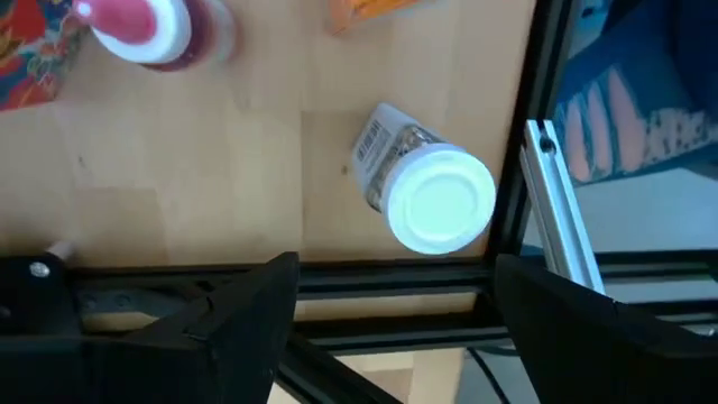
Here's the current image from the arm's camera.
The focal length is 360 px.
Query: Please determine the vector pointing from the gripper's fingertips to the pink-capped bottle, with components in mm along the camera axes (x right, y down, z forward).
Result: [-73, -75, 9]
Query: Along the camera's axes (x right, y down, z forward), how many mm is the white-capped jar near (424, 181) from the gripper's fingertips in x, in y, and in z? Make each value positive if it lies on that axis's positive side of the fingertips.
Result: [14, -28, 30]
